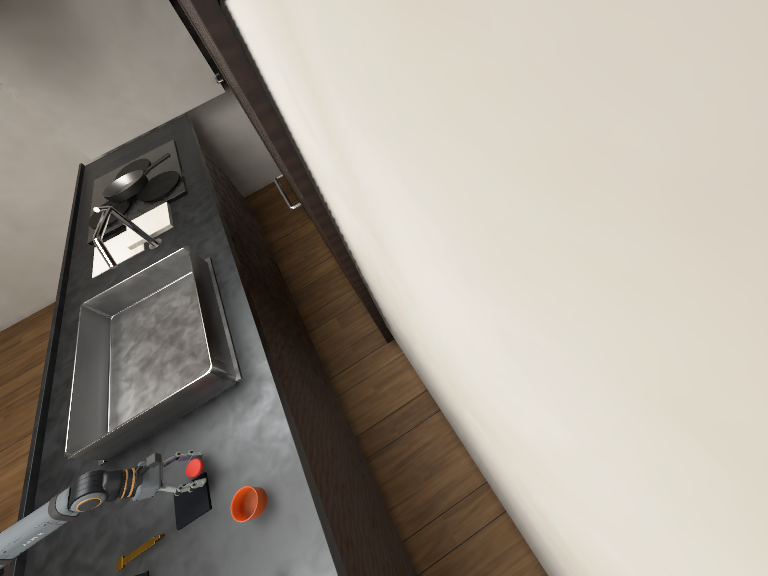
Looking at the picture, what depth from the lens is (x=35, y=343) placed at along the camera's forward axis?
108.09 inches

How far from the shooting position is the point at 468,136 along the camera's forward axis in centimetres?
14.0

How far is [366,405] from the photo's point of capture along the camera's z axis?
180.1 cm

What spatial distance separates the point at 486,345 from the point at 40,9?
2931mm

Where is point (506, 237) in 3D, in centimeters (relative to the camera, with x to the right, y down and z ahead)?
(6.3, -2.6, 15.7)

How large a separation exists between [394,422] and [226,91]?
2874 mm

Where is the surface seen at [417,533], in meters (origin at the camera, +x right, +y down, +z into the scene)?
(0.159, 1.162, 1.437)

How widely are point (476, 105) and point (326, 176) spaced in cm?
56.5

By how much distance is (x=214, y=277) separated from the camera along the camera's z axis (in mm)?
1303

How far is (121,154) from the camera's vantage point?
223.9 cm

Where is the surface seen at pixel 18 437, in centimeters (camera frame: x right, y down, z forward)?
(-270.1, 110.5, 224.4)

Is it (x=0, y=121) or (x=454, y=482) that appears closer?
(x=454, y=482)

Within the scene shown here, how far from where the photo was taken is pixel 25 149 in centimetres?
219.3

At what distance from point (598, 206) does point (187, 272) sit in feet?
5.168

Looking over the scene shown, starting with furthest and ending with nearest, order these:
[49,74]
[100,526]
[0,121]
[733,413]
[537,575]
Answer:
[0,121]
[49,74]
[537,575]
[100,526]
[733,413]

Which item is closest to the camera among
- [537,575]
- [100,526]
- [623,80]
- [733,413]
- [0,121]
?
[623,80]

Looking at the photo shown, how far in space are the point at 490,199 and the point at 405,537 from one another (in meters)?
1.779

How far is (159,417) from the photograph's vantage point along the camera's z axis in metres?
0.950

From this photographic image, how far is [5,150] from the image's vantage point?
2.148 metres

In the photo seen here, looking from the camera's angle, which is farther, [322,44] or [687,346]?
[322,44]

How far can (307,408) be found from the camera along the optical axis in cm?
126.8

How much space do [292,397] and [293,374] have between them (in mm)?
177
